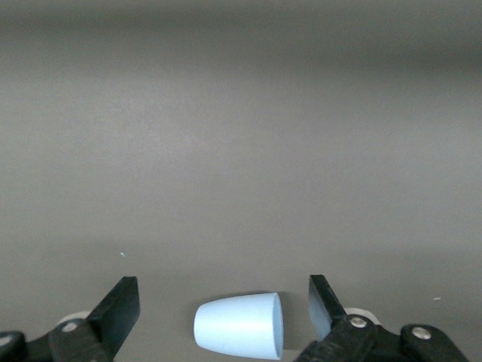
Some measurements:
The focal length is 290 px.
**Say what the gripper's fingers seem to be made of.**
Black plastic or metal

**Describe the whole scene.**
A pale blue-white cup lies on its side on a plain grey surface. The two dark fingers of a gripper reach in from the bottom corners, one on either side of it. The rest of the surface is mostly bare, apart from a few tiny white specks.

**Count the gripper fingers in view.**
Two

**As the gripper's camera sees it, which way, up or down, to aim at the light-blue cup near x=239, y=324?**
Down

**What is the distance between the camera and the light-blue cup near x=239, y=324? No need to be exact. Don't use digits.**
Three hundred fifty-four millimetres

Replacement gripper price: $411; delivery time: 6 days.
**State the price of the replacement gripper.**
$411

